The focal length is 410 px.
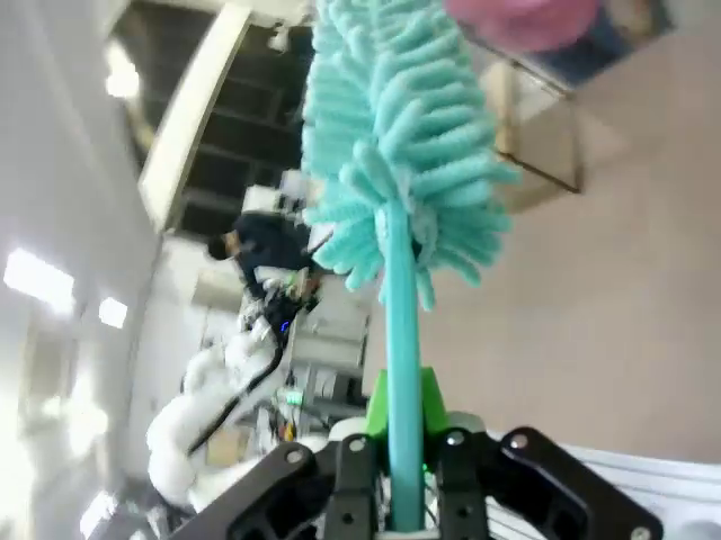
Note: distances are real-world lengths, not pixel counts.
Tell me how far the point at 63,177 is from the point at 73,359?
5.209 ft

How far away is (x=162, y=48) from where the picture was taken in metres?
5.169

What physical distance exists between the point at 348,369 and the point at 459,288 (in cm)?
176.8

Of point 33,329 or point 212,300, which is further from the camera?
point 212,300

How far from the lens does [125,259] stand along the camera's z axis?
3.981m

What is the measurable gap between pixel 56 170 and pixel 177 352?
388.4cm

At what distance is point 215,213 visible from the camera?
5.774m

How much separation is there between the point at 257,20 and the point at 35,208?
5693 millimetres

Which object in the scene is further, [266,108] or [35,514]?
[266,108]

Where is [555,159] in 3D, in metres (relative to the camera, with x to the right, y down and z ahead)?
(0.352, -0.211, 0.629)

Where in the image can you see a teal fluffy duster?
(394, 134)

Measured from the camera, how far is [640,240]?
0.442 metres

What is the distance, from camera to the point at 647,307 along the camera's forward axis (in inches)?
16.37

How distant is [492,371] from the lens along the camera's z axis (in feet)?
2.213

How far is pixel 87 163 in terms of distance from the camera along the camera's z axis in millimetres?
2405

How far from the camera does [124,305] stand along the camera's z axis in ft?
14.013

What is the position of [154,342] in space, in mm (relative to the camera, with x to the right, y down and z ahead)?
(-2783, 873, 5285)

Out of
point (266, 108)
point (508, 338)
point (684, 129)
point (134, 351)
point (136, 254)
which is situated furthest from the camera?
point (266, 108)
